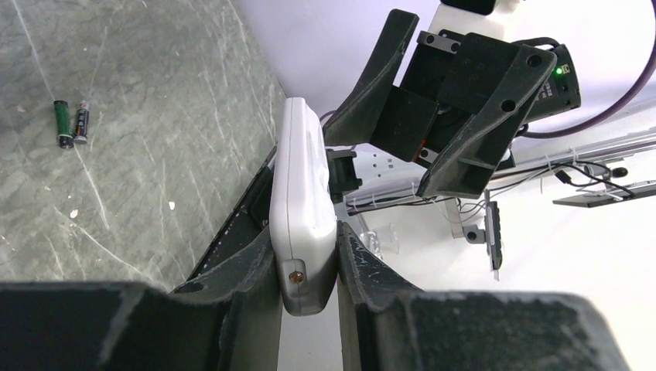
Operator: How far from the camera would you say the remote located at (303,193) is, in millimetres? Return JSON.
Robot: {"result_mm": 109}
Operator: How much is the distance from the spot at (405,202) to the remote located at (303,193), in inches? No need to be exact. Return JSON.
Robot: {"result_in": 31}
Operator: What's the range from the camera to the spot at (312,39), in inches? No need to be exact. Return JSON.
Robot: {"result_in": 28}
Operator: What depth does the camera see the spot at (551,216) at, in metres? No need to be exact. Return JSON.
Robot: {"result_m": 0.93}
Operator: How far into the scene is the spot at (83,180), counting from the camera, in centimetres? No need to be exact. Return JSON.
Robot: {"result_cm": 31}
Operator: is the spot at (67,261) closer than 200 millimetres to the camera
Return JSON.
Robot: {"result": false}
